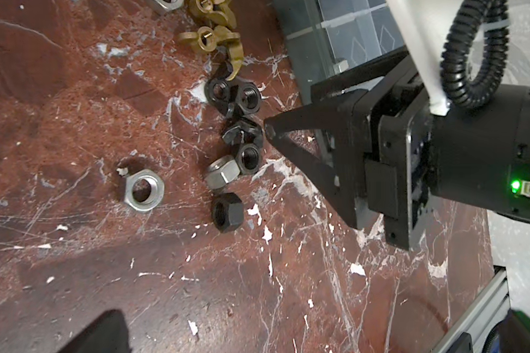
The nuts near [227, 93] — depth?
approximately 285mm
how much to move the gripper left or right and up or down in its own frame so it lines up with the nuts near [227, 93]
66mm to the left, then 21mm down
